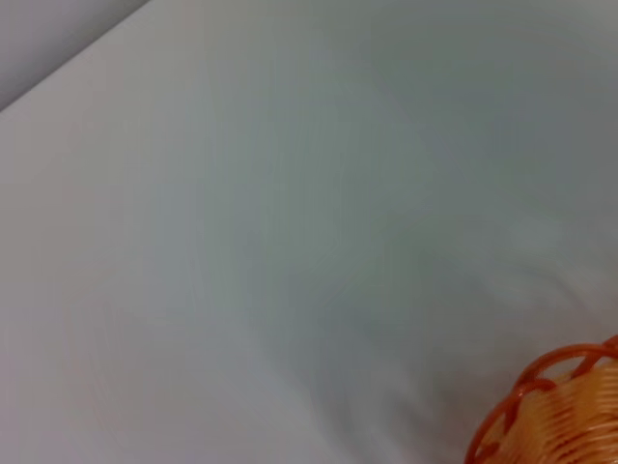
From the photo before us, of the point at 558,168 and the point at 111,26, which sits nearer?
the point at 558,168

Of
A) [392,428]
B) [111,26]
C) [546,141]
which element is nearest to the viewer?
[392,428]

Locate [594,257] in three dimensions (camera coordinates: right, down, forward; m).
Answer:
(0.114, 0.009, 0.233)

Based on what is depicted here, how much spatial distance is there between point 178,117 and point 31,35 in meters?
0.083

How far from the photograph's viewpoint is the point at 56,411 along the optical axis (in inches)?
8.98

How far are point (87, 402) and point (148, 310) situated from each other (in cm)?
4.1

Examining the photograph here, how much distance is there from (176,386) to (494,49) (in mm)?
199

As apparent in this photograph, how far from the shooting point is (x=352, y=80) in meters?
0.266

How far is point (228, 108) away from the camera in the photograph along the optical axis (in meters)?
0.266

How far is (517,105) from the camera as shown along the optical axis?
25.6cm

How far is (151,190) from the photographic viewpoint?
0.256 meters

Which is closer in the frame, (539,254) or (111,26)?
(539,254)

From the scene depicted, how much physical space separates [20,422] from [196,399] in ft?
0.223

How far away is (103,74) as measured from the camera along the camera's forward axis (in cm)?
27.6

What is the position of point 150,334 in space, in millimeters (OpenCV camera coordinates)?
(-61, 40, 235)

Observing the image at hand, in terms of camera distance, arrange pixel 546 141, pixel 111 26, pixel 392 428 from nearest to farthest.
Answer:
pixel 392 428 → pixel 546 141 → pixel 111 26

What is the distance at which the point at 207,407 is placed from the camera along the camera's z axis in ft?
0.738

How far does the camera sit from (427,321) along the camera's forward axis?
0.754 ft

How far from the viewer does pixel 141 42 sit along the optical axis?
28.1cm

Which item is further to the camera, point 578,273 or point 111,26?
point 111,26

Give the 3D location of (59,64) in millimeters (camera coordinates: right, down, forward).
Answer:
(-119, -83, 290)

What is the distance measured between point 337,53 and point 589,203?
0.126 meters

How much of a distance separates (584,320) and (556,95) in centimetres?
9.8
